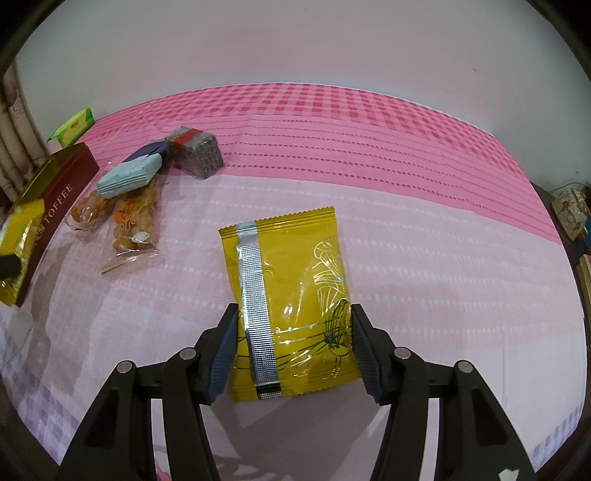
In reality, the yellow packet at pixel (284, 264) is 5.4 cm wide.
In this image, the depth of the yellow packet at pixel (284, 264) is roughly 11.6 cm.
